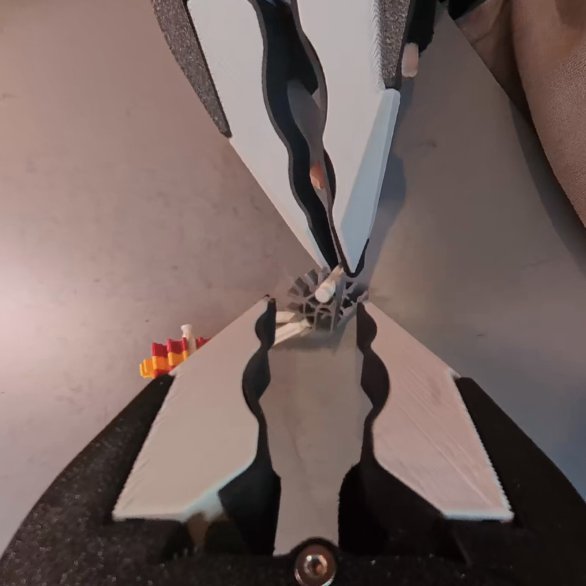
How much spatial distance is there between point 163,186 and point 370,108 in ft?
0.47

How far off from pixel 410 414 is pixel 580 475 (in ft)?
0.41

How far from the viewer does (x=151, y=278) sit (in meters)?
0.20

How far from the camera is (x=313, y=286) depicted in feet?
0.54

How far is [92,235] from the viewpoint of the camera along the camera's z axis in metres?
0.22

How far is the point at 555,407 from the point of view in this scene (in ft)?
0.48

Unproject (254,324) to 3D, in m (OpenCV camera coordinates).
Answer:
(-0.012, 0.012, 0.118)

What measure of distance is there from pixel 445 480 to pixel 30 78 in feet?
1.08

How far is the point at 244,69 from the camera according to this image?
0.14 metres

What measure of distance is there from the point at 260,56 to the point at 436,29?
14.8 centimetres

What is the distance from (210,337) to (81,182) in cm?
12.8

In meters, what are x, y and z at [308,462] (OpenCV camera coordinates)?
(0.008, 0.082, 0.159)

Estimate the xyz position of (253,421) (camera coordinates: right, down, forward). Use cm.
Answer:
(-0.9, 3.0, 7.9)

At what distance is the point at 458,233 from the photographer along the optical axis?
0.18 m

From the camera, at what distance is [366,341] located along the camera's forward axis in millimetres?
123

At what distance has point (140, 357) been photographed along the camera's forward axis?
19.2 centimetres

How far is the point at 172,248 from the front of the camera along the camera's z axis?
8.23 inches
